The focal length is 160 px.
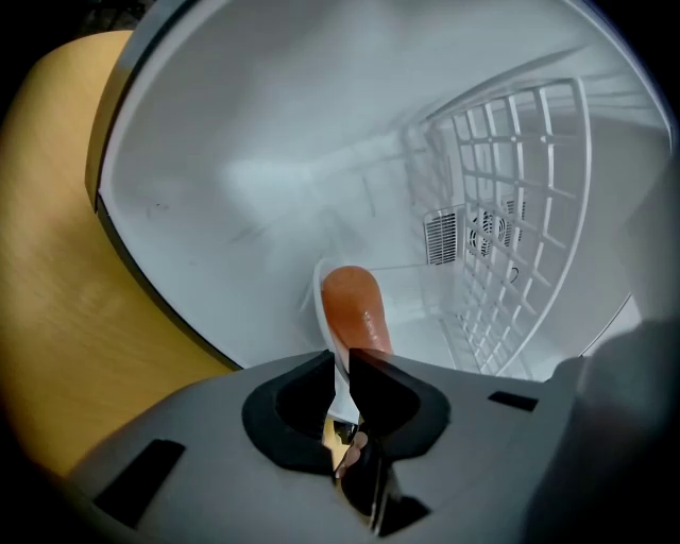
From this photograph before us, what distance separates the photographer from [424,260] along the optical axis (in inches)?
10.36

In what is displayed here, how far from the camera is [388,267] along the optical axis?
0.903 feet

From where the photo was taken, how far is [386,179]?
19.5cm

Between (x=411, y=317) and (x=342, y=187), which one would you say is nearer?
(x=342, y=187)

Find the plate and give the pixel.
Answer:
(321, 303)

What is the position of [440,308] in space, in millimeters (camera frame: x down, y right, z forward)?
(83, 220, 319)

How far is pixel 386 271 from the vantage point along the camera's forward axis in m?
0.280

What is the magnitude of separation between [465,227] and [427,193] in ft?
0.269

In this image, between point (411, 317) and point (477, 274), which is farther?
point (411, 317)

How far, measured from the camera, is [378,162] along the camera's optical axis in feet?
0.599

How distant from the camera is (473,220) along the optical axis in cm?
20.0

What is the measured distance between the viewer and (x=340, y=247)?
25.8cm

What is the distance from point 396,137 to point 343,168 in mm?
80

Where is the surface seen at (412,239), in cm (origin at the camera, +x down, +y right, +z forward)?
(-5.2, 11.5, 24.3)

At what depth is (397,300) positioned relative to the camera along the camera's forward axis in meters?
0.316

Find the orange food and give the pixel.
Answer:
(353, 309)

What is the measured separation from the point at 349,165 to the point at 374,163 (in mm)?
34

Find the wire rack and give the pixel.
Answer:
(510, 214)

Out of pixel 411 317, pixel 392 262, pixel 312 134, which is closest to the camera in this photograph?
pixel 312 134

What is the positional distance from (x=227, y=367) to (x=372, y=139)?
266 millimetres
